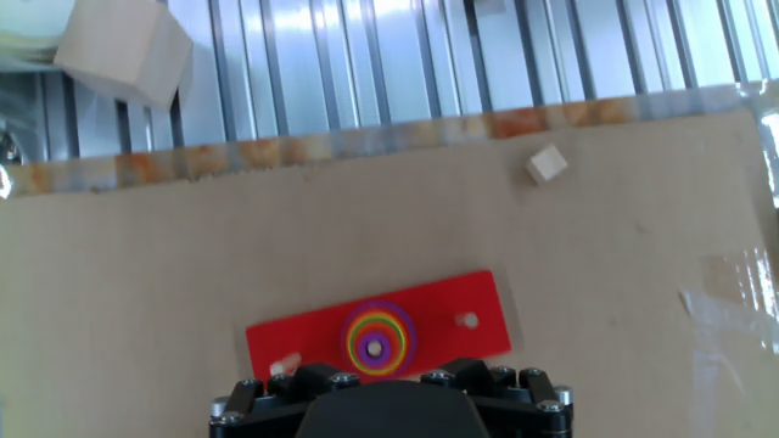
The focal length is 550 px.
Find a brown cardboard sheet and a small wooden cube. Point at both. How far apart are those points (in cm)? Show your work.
Brown cardboard sheet: at (144, 269), depth ≈ 40.2 cm
Small wooden cube: at (548, 163), depth ≈ 39.3 cm
Difference in the image plane ≈ 30.2 cm
Depth difference = 40.2 - 39.3 = 0.9 cm
Total distance = √(difference in the image plane² + depth difference²) = √(30.2² + 0.9²) = 30.2 cm
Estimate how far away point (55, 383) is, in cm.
39.1
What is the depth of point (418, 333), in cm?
38.4
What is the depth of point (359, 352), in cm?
32.9
